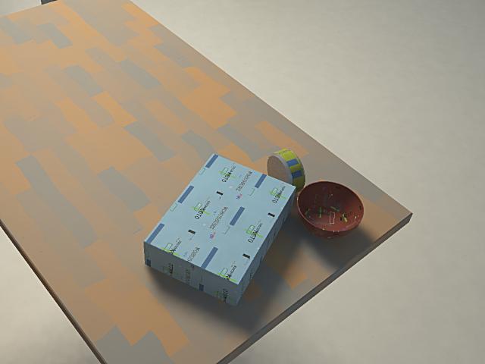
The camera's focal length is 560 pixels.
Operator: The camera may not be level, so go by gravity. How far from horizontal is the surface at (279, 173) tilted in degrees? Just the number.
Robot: 90
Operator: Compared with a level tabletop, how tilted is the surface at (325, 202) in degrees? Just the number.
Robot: 53
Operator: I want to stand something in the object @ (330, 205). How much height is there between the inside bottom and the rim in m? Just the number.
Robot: 0.045
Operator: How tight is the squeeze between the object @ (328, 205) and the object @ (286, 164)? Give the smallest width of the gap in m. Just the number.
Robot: 0.011
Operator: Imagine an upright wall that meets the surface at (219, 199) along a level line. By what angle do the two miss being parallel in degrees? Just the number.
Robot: 90
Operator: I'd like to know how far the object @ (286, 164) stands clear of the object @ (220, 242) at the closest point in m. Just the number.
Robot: 0.006
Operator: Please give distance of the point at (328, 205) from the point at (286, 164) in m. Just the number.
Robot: 0.116
